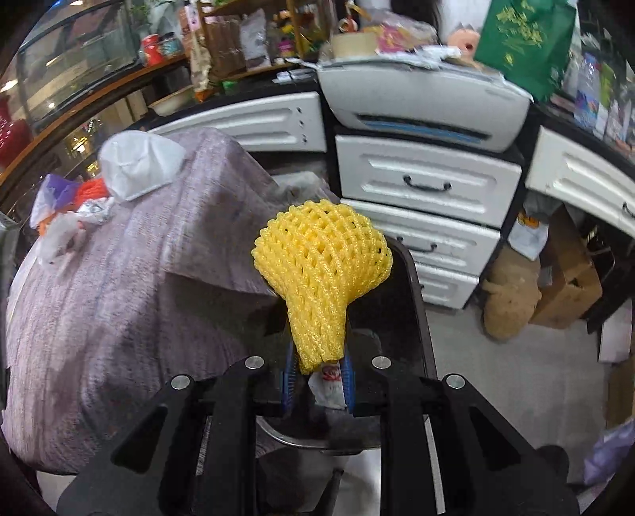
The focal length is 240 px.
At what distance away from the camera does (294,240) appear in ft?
0.389

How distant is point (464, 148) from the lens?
1.324 feet

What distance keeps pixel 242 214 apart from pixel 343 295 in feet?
0.625

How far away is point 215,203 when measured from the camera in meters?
0.212

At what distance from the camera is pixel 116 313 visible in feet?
0.419

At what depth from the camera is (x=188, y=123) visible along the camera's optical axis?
2.017ft

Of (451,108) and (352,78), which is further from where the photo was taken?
(352,78)

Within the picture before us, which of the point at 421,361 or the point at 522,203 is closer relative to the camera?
the point at 421,361

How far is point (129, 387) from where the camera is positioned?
0.113 m

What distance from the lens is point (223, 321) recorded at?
23.1cm

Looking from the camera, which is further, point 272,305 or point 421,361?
point 272,305

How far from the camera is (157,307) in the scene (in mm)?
141

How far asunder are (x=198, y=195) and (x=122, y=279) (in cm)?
10.7

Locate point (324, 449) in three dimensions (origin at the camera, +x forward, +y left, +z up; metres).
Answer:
(0.188, -0.006, -0.193)

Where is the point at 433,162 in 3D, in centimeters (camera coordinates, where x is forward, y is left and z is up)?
(45.3, -24.5, 20.2)

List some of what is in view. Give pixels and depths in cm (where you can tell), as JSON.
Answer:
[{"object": "yellow foam fruit net", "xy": [321, 270]}, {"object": "printer", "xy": [420, 99], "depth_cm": 33.9}, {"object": "dark trash bin", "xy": [408, 317], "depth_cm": 30.9}]

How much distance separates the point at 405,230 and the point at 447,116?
0.328 meters

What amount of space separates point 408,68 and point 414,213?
1.158 ft
